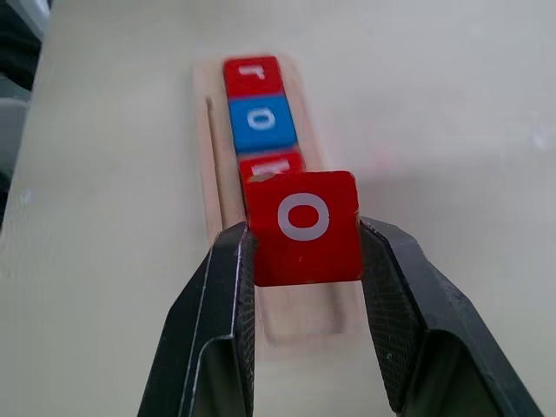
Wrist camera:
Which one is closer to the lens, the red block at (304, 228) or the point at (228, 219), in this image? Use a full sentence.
Of the red block at (304, 228) and the point at (228, 219), the shallower in depth is the red block at (304, 228).

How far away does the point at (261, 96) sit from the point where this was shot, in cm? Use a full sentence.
The point at (261, 96) lies at roughly 18.6 cm from the camera.

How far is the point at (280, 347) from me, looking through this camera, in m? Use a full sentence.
Along the camera's viewing axis, the point at (280, 347) is 0.135 m out.

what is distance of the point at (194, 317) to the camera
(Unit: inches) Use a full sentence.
The point at (194, 317) lies at roughly 2.4 in from the camera.

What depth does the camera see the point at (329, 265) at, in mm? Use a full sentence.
The point at (329, 265) is at a depth of 97 mm.

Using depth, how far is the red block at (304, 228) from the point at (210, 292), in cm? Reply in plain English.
Straight-line distance, the red block at (304, 228) to the point at (210, 292): 3.9 cm.

